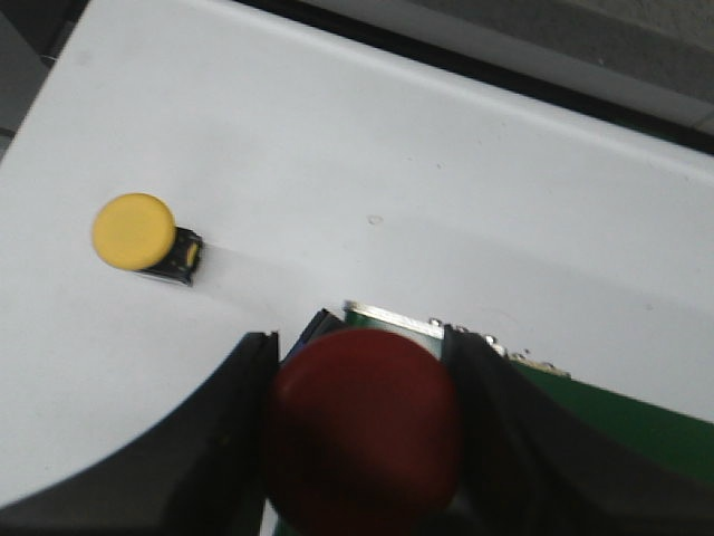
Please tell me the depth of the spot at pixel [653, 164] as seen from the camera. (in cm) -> I'd estimate 36.5 cm.
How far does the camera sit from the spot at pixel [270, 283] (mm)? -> The spot at pixel [270, 283] sits about 330 mm away.
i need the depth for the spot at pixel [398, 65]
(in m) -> The camera is 0.371 m from the spot at pixel [398, 65].
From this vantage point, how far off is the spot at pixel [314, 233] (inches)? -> 13.3 in or so.
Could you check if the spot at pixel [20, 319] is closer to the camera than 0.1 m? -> no
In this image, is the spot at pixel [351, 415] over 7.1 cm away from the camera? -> yes
